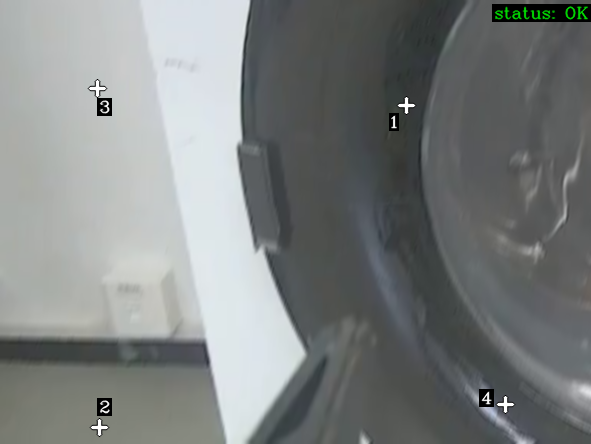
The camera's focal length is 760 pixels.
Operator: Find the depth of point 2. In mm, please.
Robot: 1143 millimeters
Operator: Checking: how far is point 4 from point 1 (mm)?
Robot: 196 millimeters
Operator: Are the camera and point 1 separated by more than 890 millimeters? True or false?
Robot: False
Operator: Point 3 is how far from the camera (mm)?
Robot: 1142 millimeters
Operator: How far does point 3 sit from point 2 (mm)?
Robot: 463 millimeters
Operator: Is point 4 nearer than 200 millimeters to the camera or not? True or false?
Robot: False
